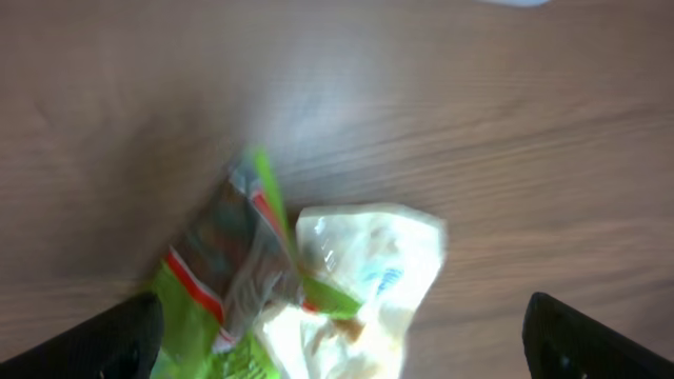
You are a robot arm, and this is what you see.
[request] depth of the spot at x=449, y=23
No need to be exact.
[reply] Approx. 30 centimetres.
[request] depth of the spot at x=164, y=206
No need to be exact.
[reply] Approx. 26 centimetres.
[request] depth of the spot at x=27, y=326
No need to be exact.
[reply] Approx. 25 centimetres.
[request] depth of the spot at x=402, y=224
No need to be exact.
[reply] Approx. 28 centimetres.
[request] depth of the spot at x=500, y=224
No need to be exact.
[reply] Approx. 34 centimetres.
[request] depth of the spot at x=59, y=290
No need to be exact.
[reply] Approx. 25 centimetres.
